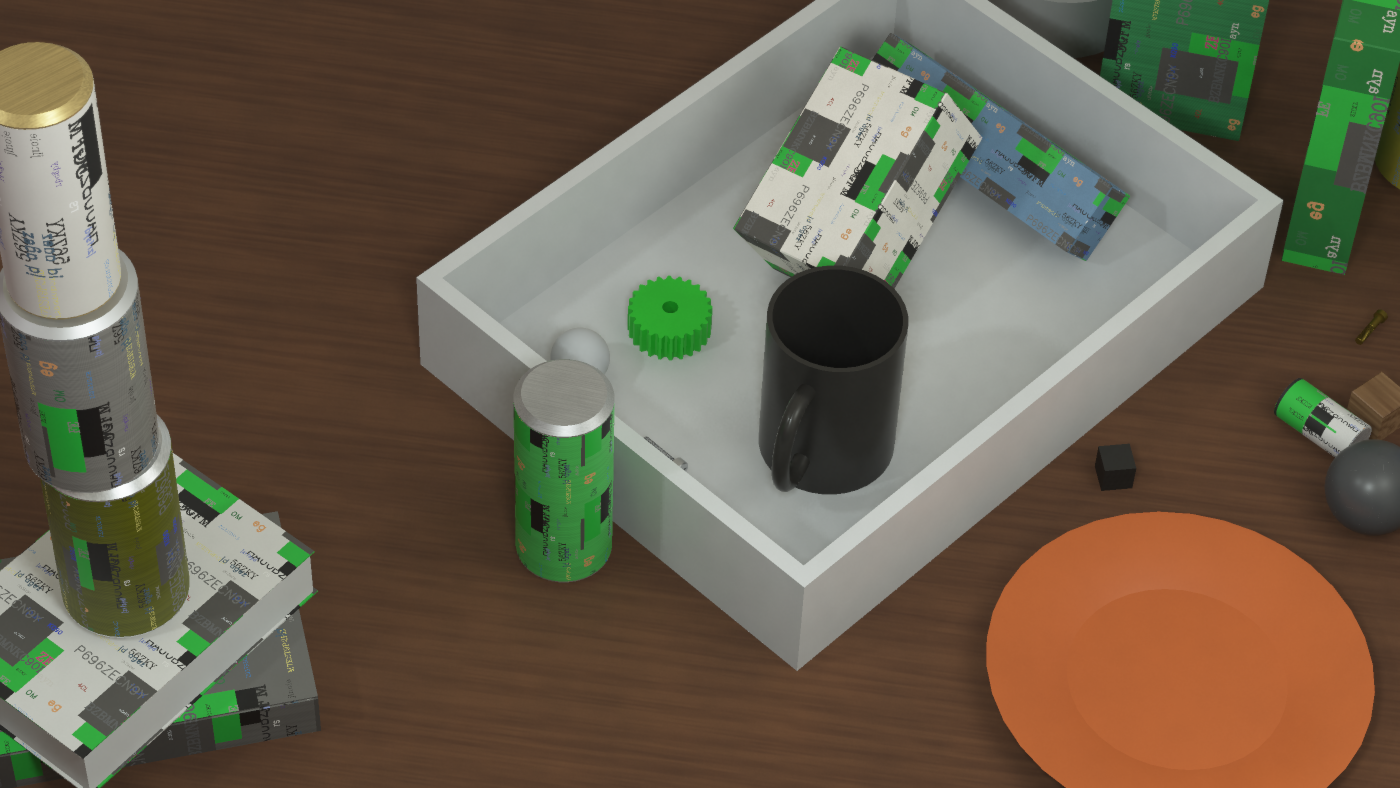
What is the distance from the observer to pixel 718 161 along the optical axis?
82.99 inches

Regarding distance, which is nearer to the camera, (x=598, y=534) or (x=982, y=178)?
(x=598, y=534)

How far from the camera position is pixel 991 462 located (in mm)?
1911

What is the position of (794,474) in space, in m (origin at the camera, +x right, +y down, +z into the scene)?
(0.052, 0.044, 1.921)

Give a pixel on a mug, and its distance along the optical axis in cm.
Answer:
(830, 406), 189.3 cm

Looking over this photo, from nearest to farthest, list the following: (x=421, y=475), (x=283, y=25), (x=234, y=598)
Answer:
(x=234, y=598), (x=421, y=475), (x=283, y=25)

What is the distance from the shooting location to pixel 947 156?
201.0 cm

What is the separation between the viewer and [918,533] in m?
1.892

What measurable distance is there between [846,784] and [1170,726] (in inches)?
6.99

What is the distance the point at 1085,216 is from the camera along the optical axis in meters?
2.038

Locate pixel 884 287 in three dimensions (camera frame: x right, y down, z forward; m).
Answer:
(0.101, -0.058, 1.912)

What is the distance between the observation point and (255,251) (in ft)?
6.759

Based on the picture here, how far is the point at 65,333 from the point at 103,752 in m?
0.262

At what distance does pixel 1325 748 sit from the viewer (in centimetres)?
183.9

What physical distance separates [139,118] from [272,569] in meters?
0.413

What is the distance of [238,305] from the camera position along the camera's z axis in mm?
2032

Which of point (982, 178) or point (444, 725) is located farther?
point (982, 178)

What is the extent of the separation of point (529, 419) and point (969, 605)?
27.5cm

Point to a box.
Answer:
[1020, 161]
